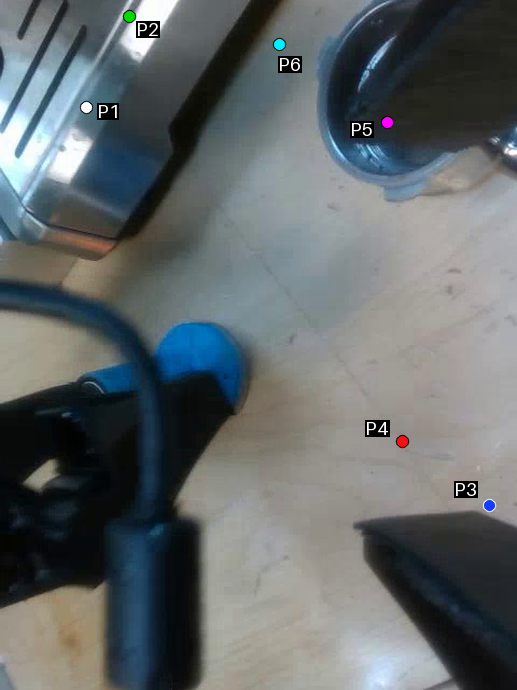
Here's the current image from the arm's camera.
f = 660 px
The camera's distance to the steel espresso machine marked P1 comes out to 26.3 centimetres.
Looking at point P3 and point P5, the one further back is point P3.
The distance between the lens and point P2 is 24.5 centimetres.
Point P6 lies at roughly 27.3 centimetres from the camera.
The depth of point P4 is 26.1 centimetres.
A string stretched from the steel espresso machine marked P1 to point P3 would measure 21.8 centimetres.
